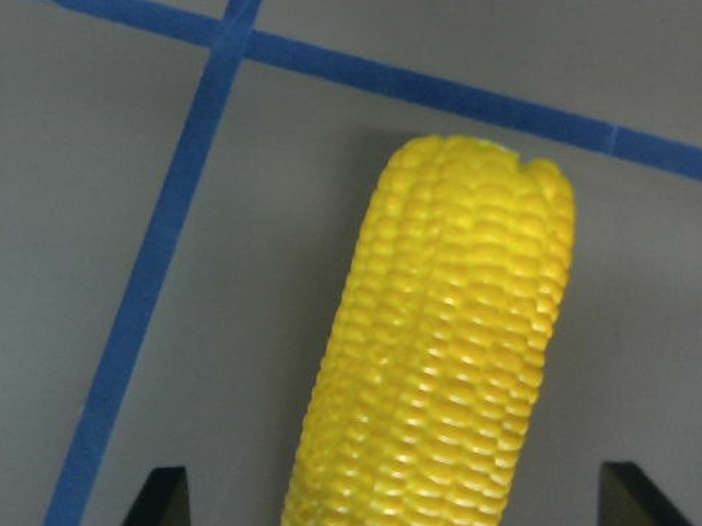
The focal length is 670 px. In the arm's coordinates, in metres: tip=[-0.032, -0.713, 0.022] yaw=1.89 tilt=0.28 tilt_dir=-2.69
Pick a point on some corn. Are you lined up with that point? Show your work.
Corn: pixel (426, 390)
Where the gripper would land: (387, 480)
Error right in the picture ≈ 0.008 m
Error up in the picture ≈ 0.022 m
Picture right, in the arm's axes = (cos(yaw), sin(yaw)) = (cos(1.89), sin(1.89)) = (-0.314, 0.949)
Picture up, in the arm's axes = (-sin(yaw), cos(yaw)) = (-0.949, -0.314)
Move = error right × picture right + error up × picture up = 0.008 × (-0.314, 0.949) + 0.022 × (-0.949, -0.314) = (-0.023, 0.001) m
New position = tip + move = (-0.032, -0.713) + (-0.023, 0.001) = (-0.055, -0.712) m
Length of the move = √((-0.023)² + 0.001²) = 0.023 m
Lined up (within 0.02 m)? 0.023 ≥ 0.02, so no
